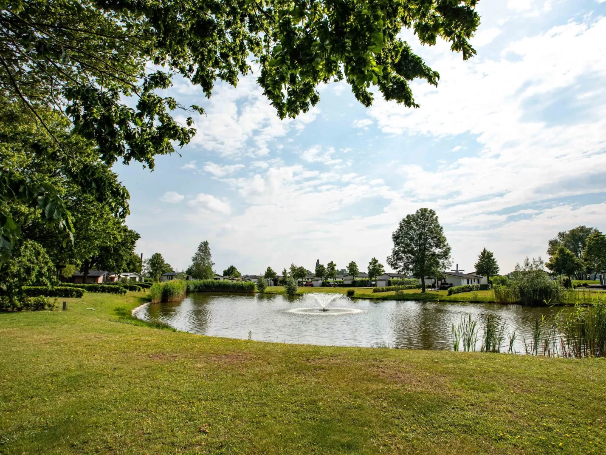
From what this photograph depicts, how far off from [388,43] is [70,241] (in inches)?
206

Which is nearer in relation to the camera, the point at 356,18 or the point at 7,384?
the point at 356,18

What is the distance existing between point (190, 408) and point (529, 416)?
5436 millimetres

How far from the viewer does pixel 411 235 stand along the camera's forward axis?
5149 cm

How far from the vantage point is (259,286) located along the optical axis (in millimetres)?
60511

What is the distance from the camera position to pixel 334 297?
154 feet

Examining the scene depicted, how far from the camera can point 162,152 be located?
6503 millimetres

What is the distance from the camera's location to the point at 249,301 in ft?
137

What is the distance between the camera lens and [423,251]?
5017 cm

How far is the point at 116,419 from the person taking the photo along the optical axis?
511 centimetres

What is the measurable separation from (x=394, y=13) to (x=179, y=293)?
44112 mm

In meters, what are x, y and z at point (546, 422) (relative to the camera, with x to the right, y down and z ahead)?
(3.70, 2.95, 4.84)

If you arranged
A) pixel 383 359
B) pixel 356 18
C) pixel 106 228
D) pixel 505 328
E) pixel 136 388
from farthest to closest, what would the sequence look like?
pixel 106 228 > pixel 505 328 > pixel 383 359 > pixel 136 388 > pixel 356 18

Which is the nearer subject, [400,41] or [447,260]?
[400,41]

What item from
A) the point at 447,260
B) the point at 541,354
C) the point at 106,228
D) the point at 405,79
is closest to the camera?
the point at 405,79

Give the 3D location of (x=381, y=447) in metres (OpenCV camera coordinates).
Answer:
(1.06, 2.92, 4.31)

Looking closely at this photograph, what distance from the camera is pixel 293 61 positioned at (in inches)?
160

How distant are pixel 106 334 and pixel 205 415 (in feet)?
29.5

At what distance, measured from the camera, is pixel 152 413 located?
528 cm

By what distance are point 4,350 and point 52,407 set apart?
18.8 feet

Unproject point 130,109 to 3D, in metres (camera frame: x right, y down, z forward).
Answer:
(-3.13, -2.13, 6.02)

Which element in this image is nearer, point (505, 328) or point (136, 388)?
point (136, 388)

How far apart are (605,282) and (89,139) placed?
284 feet
